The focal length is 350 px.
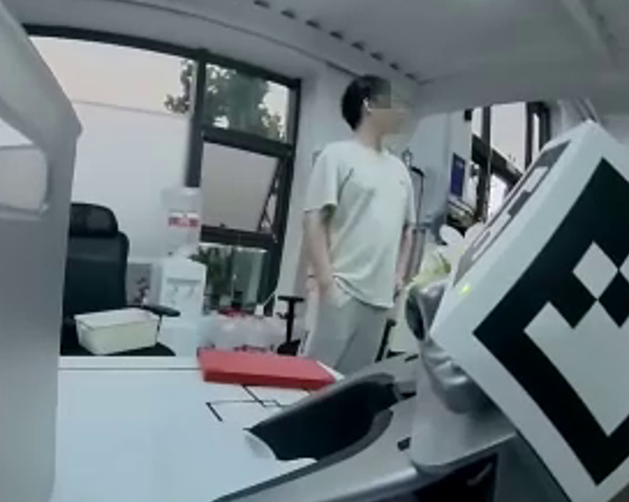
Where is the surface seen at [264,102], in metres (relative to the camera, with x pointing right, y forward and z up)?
(-0.366, 3.224, 1.320)

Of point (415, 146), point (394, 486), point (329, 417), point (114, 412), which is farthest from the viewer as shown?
point (415, 146)

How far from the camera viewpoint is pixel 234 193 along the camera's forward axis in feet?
10.269

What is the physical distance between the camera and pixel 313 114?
10.748 feet

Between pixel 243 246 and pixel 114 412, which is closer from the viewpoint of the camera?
pixel 114 412

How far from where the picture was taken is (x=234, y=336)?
2.582 meters

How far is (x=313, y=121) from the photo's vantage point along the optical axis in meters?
3.262

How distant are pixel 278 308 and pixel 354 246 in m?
1.518

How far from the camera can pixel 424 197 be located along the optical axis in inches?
137.97

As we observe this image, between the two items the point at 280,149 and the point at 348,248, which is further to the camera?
the point at 280,149

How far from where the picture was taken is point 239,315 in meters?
2.750

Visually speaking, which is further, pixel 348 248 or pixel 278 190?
pixel 278 190

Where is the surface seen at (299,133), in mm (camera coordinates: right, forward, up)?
(-96, 3366, 1060)

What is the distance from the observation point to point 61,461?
19.0cm

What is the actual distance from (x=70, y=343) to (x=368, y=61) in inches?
137.30

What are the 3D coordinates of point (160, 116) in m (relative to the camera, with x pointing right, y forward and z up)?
(-1.097, 2.621, 1.109)

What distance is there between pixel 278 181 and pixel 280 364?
2.975 meters

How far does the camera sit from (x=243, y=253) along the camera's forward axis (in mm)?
3291

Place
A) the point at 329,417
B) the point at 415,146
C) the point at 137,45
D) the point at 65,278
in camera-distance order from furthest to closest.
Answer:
the point at 415,146 → the point at 137,45 → the point at 65,278 → the point at 329,417

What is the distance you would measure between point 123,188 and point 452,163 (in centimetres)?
369.8

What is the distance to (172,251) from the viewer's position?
85.52 inches

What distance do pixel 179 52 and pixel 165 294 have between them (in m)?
2.007

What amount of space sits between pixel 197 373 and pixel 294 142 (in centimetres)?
315.7
